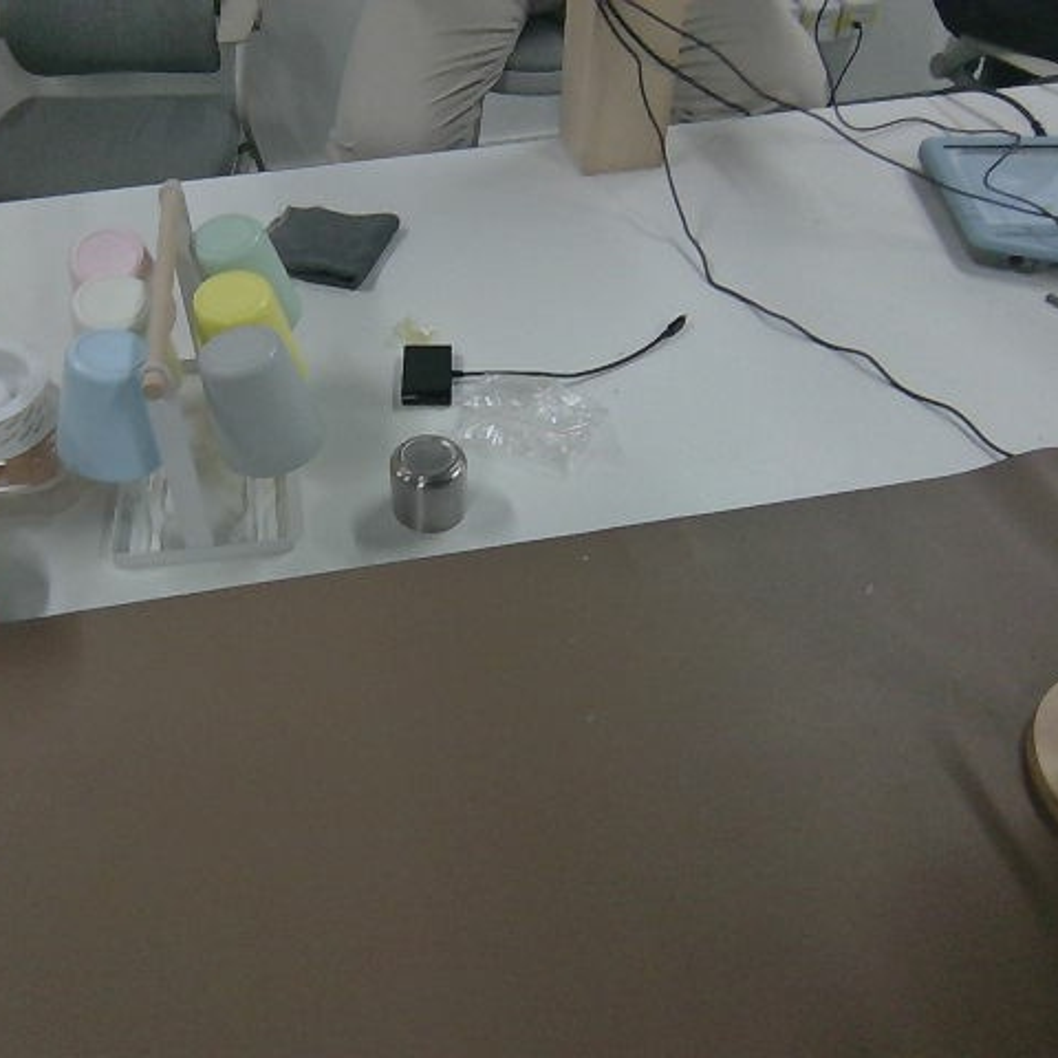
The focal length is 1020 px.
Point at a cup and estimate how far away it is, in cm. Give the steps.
Location: (106, 430)
Edge pixels: (94, 331), (112, 482)
Apparent size = √((112 - 94)² + (482 - 331)²) = 152 px
True size ≈ 9.7 cm
Distance from the camera = focal length × true size / apparent size = 1020 × 9.7 / 152 = 65.1 cm
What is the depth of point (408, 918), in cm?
46.0
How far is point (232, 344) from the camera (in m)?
0.646
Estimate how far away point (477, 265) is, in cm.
99.6
